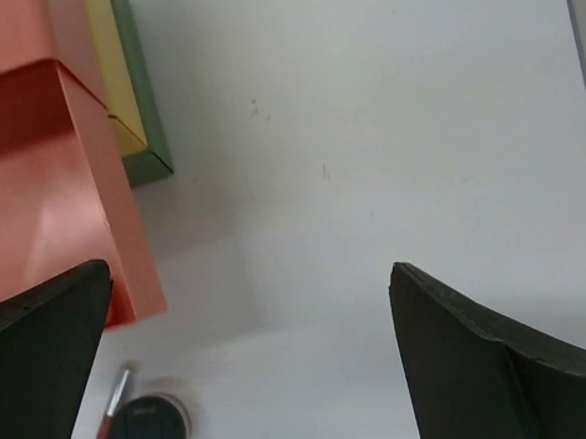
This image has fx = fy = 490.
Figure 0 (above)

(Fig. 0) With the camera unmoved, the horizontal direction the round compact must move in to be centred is right.
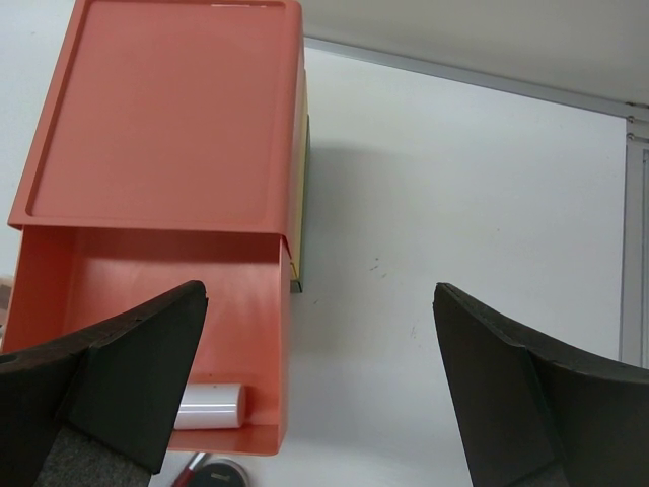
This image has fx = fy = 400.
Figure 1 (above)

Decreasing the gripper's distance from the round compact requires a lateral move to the left.
